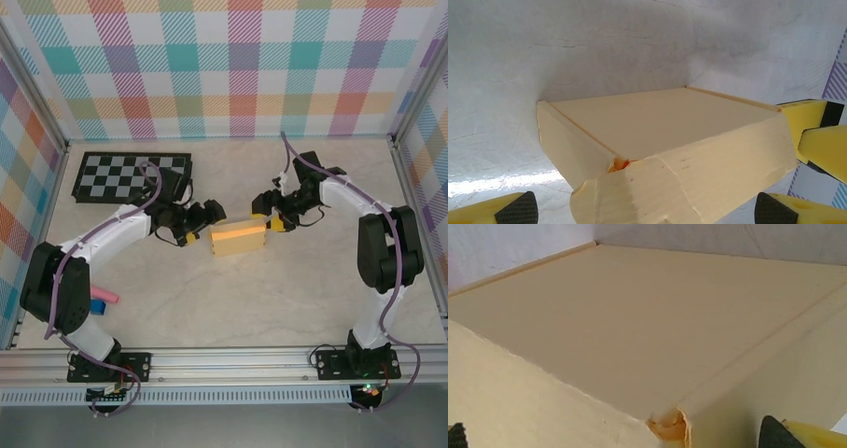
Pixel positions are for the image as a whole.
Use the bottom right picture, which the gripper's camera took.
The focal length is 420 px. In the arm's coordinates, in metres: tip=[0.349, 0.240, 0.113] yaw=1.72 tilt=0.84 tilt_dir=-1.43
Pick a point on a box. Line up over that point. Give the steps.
Box: pixel (643, 351)
Where the gripper would land: (612, 445)
Error right in the image ≈ -0.012 m (measured parallel to the ground, though from here the point appears right of the landing spot)
Error up in the image ≈ 0.008 m
Image right, in the arm's axes = (cos(yaw), sin(yaw)) = (cos(1.72), sin(1.72)) = (-0.149, 0.989)
Image up, in the arm's axes = (-sin(yaw), cos(yaw)) = (-0.989, -0.149)
Move = error right × image right + error up × image up = -0.012 × (-0.149, 0.989) + 0.008 × (-0.989, -0.149) = (-0.006, -0.013) m
New position = tip + move = (0.349, 0.240) + (-0.006, -0.013) = (0.343, 0.227) m
Length of the move = √((-0.006)² + (-0.013)²) = 0.014 m
Lined up to begin with (within 0.02 m)? 0.014 < 0.02, so yes
